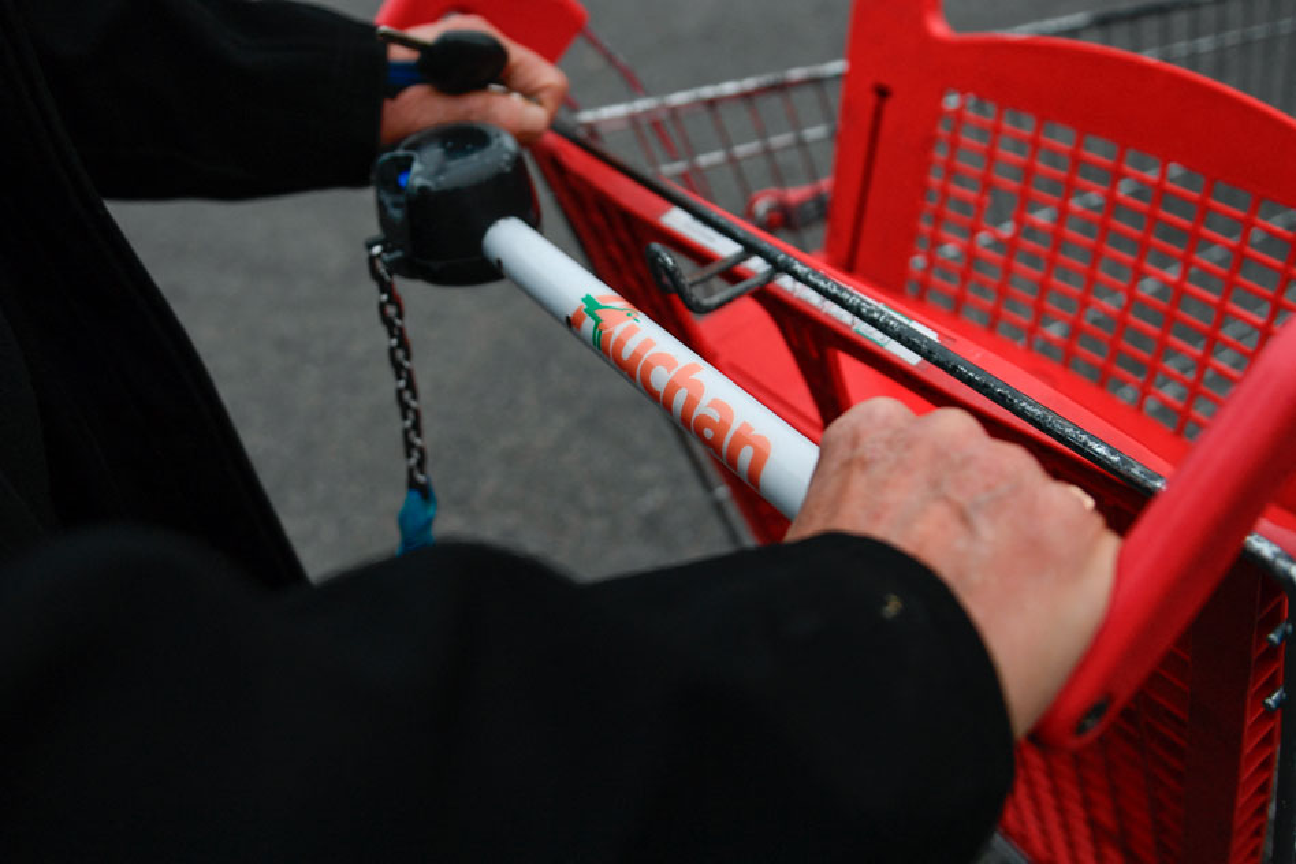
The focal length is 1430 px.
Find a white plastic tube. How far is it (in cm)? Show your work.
Location: (659, 365)
Endpoints: (490, 228), (807, 486)
Apparent size = √((807 - 490)² + (486 - 228)²) = 409 px
Real size ≈ 16.5 cm
Distance = focal length × real size / apparent size = 1430 × 16.5 / 409 = 57.7 cm
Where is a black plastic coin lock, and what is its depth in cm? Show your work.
Location: (450, 201)
Endpoints: (395, 274), (503, 131)
Apparent size = √((503 - 395)² + (274 - 131)²) = 179 px
Real size ≈ 8.7 cm
Distance = focal length × real size / apparent size = 1430 × 8.7 / 179 = 69.5 cm
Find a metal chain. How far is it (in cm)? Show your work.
Location: (402, 371)
Endpoints: (378, 242), (424, 496)
Apparent size = √((424 - 378)² + (496 - 242)²) = 258 px
Real size ≈ 12.8 cm
Distance = focal length × real size / apparent size = 1430 × 12.8 / 258 = 70.9 cm
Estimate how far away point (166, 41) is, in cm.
75.0
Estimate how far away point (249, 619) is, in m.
0.420
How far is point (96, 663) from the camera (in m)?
0.405
